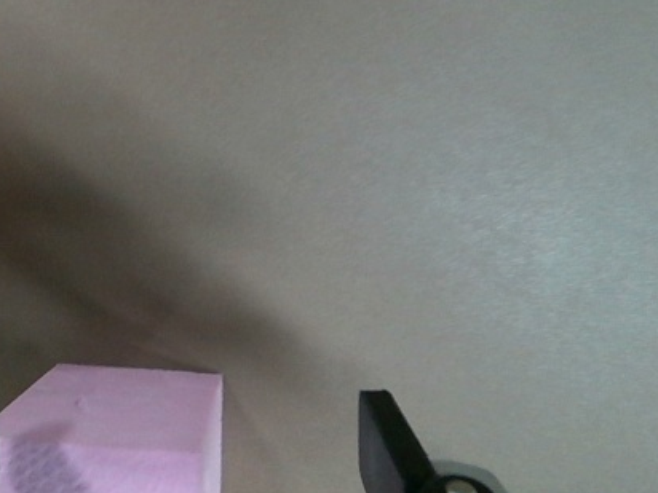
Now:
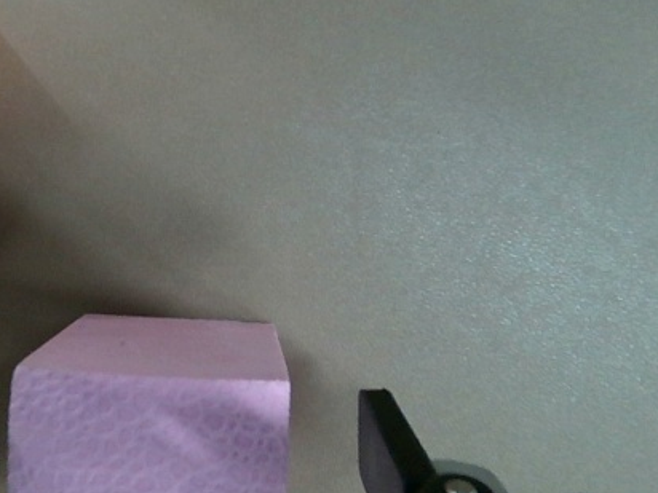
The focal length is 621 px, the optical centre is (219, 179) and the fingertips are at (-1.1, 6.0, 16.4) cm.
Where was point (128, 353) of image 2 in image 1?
[78, 415]
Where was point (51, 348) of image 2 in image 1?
[18, 408]
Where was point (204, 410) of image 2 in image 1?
[130, 475]
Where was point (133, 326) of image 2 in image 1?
[92, 380]
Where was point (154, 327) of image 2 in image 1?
[110, 381]
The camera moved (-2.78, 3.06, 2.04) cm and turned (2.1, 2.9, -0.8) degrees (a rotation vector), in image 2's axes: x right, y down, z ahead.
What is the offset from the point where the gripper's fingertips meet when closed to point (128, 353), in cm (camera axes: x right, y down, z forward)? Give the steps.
In image 1: (78, 415)
Lens distortion: small
Without the rotation = (78, 415) rotated by (-2.1, -2.9, 0.8) degrees = (39, 442)
Parallax in x = 39 - 128 = -89 px
Pixels from centre = 39 - 219 = -180 px
Depth = (focal length · move right - pixels from centre · move ahead) / parallax = (621 · (-2.78) - (-180) · 2.04) / (-89) = (-1726.38 - (-367.2)) / (-89) = -1359.18 / (-89) = 15.3 cm
Right of the camera = (x - centre x) · depth / focal length = (128 - 219) · 15.3 / 621 = -2.2 cm
Down from the camera = (y - centre y) · depth / focal length = (353 - 179) · 15.3 / 621 = 4.3 cm
Offset = (right, down, depth) - fingertips = (-2.2, 4.3, 15.3) - (-1.1, 6.0, 16.4) = (-1.1, -1.7, -1.1) cm
Between the fingers? maybe
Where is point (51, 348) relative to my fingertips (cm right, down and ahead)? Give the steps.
In image 1: (18, 408)
Lens distortion: small
Without the rotation = (18, 408) rotated by (-2.1, -2.9, 0.8) degrees = (-24, 436)
Parallax in y = 436 - 348 = 88 px
Pixels from centre = 436 - 179 = 257 px
Depth = (focal length · move down - pixels from centre · move ahead) / parallax = (621 · 3.06 - 257 · 2.04) / 88 = (1900.26 - 524.28) / 88 = 1375.98 / 88 = 15.6 cm
Right of the camera = (x - centre x) · depth / focal length = (51 - 219) · 15.6 / 621 = -4.2 cm
Down from the camera = (y - centre y) · depth / focal length = (348 - 179) · 15.6 / 621 = 4.2 cm
Offset = (right, down, depth) - fingertips = (-4.2, 4.2, 15.6) - (-1.1, 6.0, 16.4) = (-3.1, -1.8, -0.8) cm
Between the fingers? maybe
